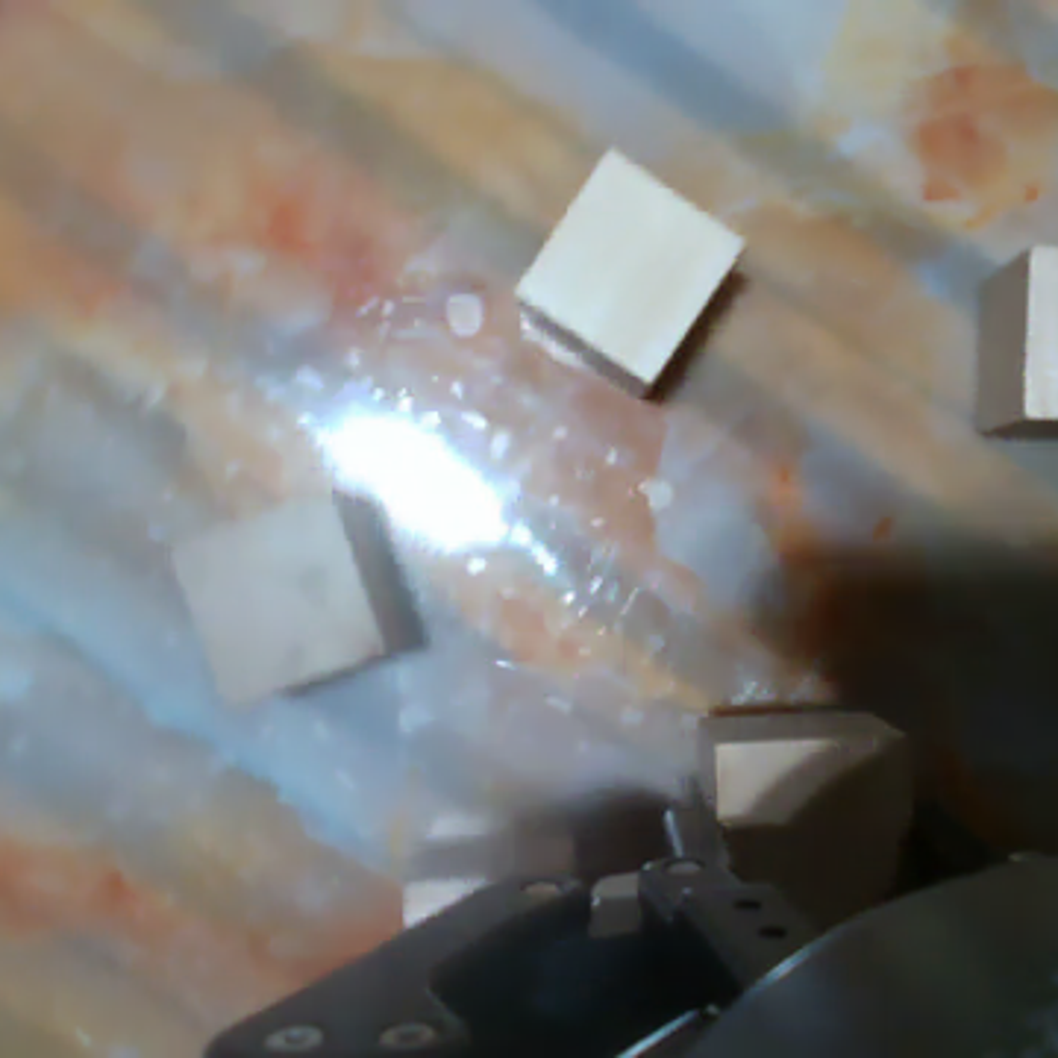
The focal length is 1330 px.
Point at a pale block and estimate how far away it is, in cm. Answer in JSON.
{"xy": [283, 612], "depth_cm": 22.9}
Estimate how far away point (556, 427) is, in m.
0.260
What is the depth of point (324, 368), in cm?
26.0
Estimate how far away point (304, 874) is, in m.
0.259
